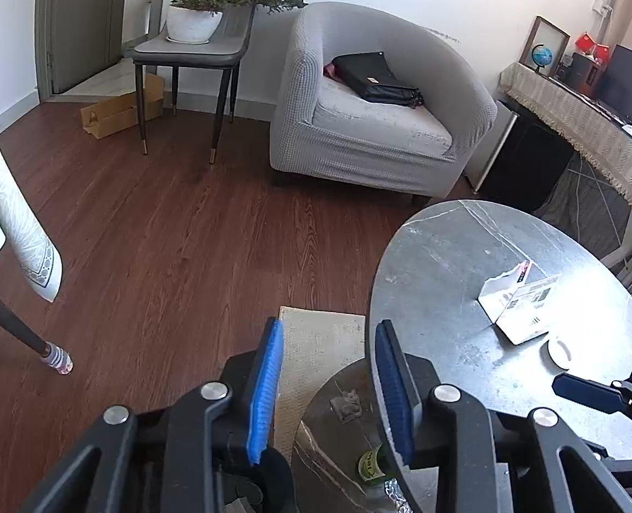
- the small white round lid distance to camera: 9.8 inches
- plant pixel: (195, 23)
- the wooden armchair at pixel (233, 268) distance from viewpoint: Not in this picture
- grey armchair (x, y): (370, 121)
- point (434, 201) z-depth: 54.8 inches
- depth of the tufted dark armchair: Tufted dark armchair not visible
